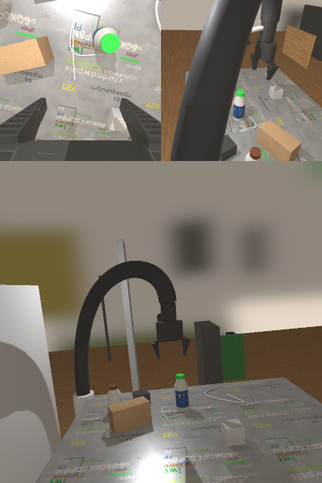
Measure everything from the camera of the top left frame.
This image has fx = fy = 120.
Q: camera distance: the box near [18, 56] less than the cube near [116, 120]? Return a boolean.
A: True
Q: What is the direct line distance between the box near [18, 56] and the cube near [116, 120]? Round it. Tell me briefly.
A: About 12 in apart.
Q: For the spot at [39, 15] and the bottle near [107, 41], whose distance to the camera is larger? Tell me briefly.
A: The spot at [39, 15] is further away.
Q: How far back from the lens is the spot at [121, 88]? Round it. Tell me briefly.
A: The camera is 14 in from the spot at [121, 88].
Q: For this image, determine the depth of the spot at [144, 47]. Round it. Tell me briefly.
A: About 12 in.
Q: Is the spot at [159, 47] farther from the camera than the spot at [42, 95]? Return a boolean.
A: False
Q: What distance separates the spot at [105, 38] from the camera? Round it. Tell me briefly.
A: 7 in.
